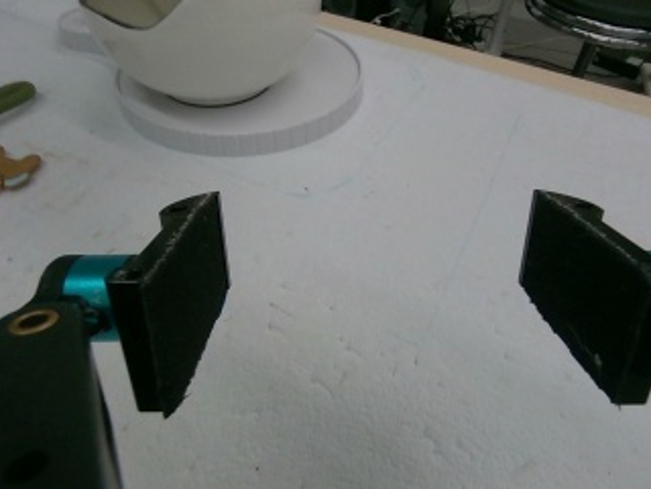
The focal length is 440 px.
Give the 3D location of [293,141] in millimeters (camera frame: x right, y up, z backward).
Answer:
(-19, 62, -266)

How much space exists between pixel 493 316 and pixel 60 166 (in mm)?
244

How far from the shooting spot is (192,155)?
0.261 m

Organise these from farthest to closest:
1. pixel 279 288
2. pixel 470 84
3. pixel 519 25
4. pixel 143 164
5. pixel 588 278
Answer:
pixel 519 25
pixel 470 84
pixel 143 164
pixel 279 288
pixel 588 278

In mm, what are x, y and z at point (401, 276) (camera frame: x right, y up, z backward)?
(35, -15, -204)

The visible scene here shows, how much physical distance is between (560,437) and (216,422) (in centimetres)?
12.4

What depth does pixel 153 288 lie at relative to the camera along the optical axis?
76mm

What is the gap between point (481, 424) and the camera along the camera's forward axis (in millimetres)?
159

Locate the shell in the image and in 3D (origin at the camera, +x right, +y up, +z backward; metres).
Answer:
(214,39), at (-0.055, 0.101, -0.219)

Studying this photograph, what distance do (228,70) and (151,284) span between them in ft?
0.629

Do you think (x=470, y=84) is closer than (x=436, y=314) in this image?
No

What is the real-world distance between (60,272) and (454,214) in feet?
0.623

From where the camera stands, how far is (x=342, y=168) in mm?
256

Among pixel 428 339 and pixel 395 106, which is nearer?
pixel 428 339

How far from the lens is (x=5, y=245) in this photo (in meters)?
0.212

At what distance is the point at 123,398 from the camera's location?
16.4 cm

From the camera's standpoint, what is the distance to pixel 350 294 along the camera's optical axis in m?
0.197

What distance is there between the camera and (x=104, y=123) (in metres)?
0.282
